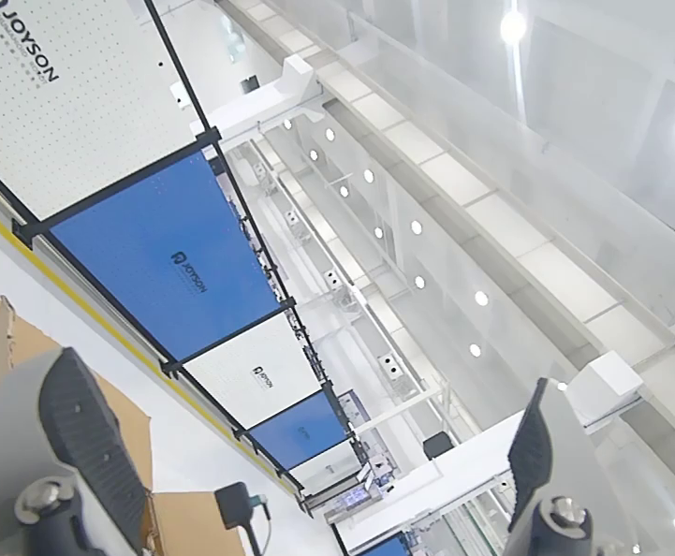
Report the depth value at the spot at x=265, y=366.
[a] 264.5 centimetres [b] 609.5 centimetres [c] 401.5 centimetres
[c]
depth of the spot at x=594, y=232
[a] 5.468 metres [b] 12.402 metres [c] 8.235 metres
[a]
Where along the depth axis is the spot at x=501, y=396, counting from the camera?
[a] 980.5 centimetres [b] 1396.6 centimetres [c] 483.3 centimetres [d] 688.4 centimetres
[d]
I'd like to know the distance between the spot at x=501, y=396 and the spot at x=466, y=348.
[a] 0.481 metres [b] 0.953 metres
[b]
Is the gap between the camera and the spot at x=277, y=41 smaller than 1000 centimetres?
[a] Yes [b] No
[a]
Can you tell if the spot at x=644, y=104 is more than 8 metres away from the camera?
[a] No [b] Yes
[a]
